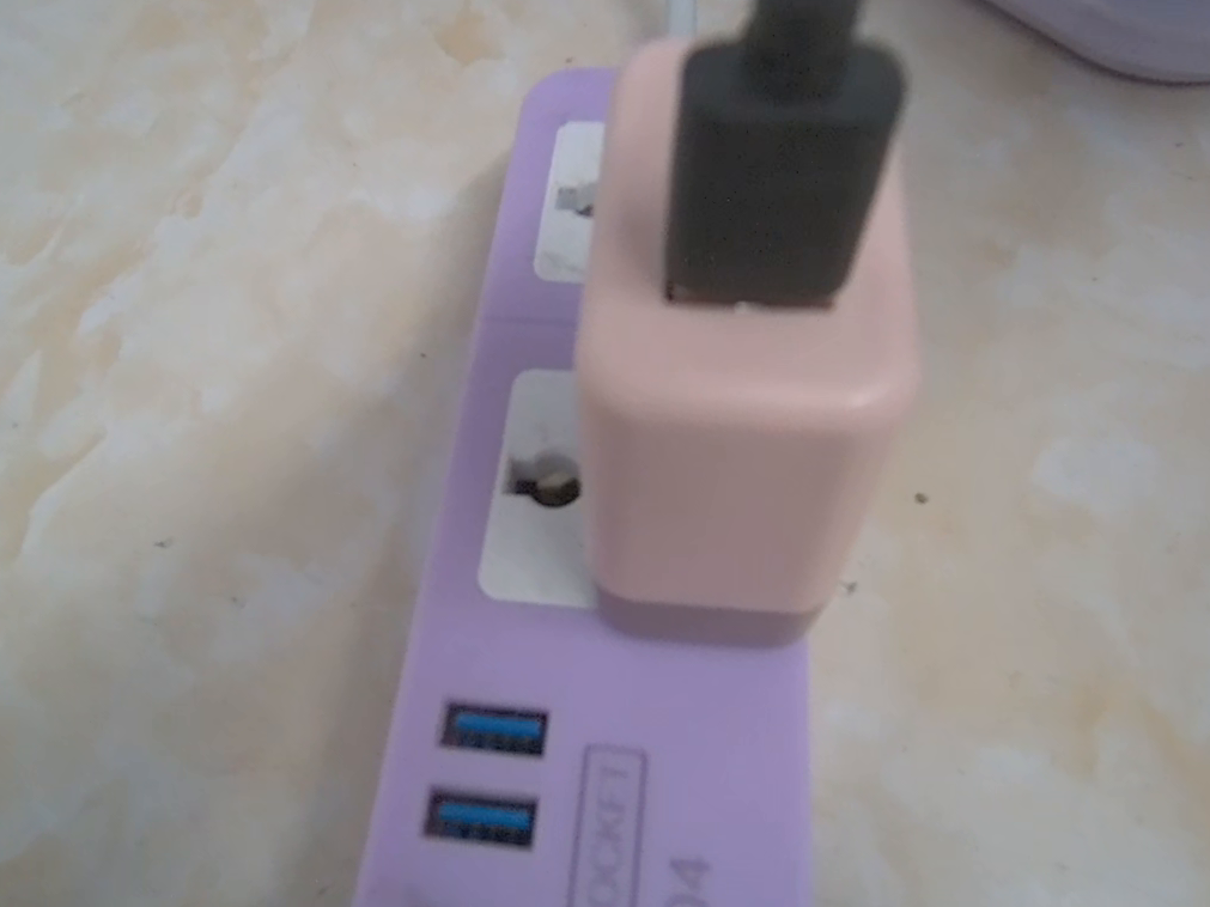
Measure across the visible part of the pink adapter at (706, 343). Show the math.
Actual span ≈ 2.7 cm
Edge pixels: (580, 326), (920, 372)
Apparent span = √((920 − 580)² + (372 − 326)²) = 343 px
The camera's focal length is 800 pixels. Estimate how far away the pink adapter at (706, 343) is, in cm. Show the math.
Distance from the camera = focal length × actual span / apparent span = 800 × 2.7 / 343 = 6.3 cm
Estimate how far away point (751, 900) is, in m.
0.08
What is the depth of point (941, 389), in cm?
13.5
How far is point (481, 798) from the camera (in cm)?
8.3
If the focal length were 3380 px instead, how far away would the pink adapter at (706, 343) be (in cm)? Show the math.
Distance from the camera = focal length × actual span / apparent span = 3380 × 2.7 / 343 = 26.6 cm
